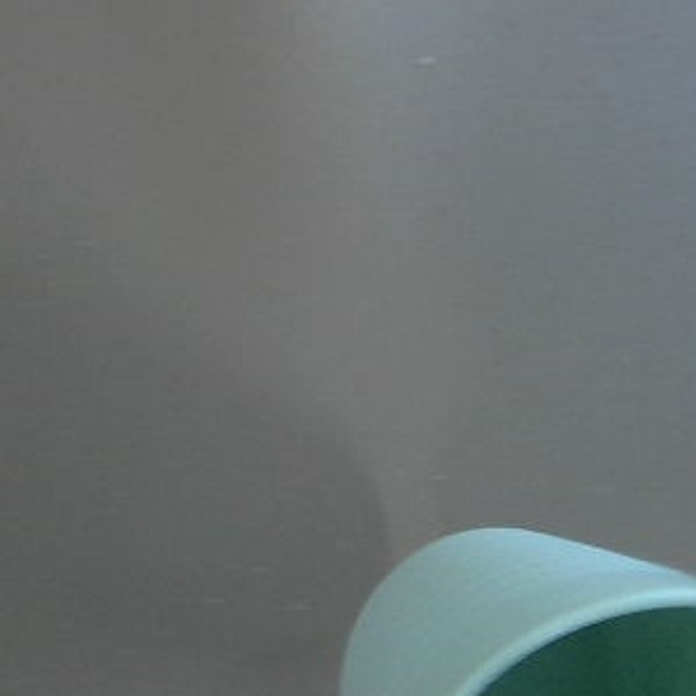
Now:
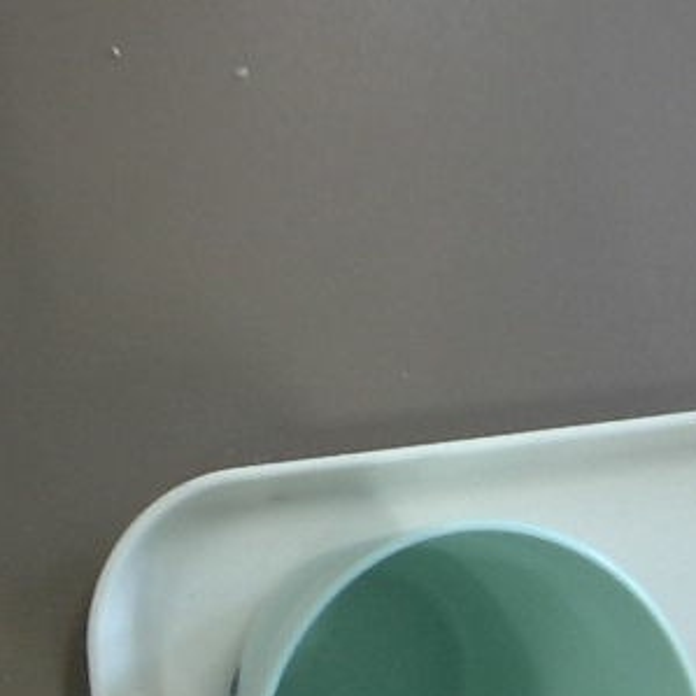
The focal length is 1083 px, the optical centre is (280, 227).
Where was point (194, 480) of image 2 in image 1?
out of view
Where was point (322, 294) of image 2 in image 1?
out of view
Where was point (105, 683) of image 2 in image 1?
out of view
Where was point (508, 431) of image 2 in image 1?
out of view
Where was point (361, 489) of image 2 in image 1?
out of view
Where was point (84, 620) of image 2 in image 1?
out of view
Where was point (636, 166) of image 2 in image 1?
out of view
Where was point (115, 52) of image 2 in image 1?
out of view
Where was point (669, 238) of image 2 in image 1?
out of view
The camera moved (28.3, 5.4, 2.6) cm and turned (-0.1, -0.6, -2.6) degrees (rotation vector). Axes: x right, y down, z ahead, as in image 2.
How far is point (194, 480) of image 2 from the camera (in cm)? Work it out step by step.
Same point in image 1: out of view, so can't triangulate
Depth ~ 23.9 cm
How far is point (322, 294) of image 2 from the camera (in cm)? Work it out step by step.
Same point in image 1: out of view, so can't triangulate
Depth ~ 26.3 cm
